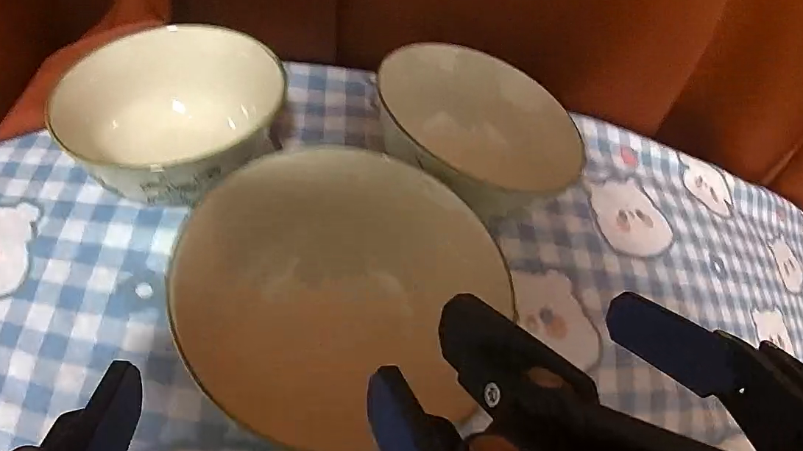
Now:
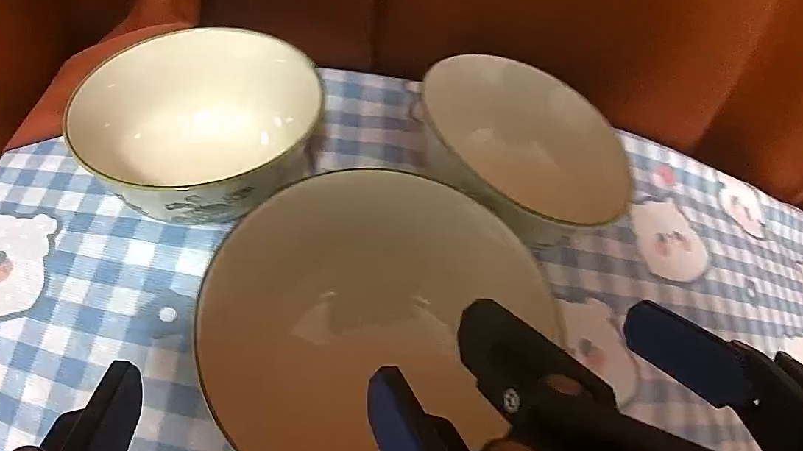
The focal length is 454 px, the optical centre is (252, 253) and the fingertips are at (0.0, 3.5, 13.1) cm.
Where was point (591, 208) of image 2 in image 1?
[543, 182]
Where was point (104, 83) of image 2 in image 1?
[82, 78]
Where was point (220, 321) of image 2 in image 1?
[193, 292]
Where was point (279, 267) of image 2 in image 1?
[243, 236]
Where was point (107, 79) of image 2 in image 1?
[85, 74]
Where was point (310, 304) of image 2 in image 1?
[278, 270]
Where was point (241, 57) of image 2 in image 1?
[209, 52]
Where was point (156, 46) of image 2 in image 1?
[131, 43]
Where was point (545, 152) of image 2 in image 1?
[497, 132]
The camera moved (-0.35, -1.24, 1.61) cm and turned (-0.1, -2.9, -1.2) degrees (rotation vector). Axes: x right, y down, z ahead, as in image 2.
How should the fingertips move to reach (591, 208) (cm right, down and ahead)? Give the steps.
In image 1: (543, 182)
Lens distortion: too large to triangulate
Depth ≈ 18.7 cm
Right of the camera ≈ 17.6 cm
Down from the camera ≈ -2.3 cm
Offset = (right, down, depth) − fingertips = (17.6, -2.3, 18.7) − (0.0, 3.5, 13.1) = (17.6, -5.8, 5.6) cm
Would the fingertips close on that exact spot? no
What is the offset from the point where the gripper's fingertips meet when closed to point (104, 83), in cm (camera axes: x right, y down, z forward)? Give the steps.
In image 1: (82, 78)
Lens distortion: too large to triangulate
Depth ≈ 22.4 cm
Right of the camera ≈ -8.0 cm
Down from the camera ≈ -9.2 cm
Offset = (right, down, depth) − fingertips = (-8.0, -9.2, 22.4) − (0.0, 3.5, 13.1) = (-8.0, -12.7, 9.3) cm
Would the fingertips close on that exact spot? no
